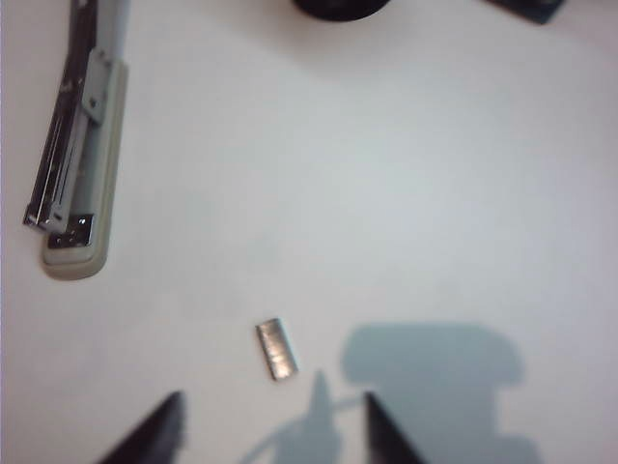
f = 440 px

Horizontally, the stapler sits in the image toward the left.
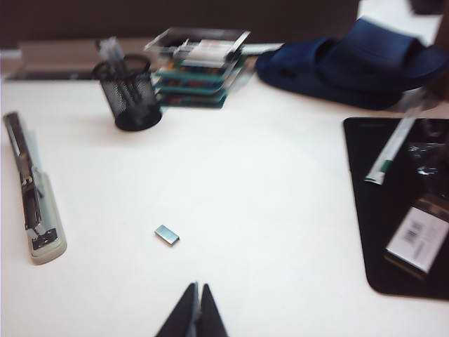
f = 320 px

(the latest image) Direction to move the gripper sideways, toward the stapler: left.
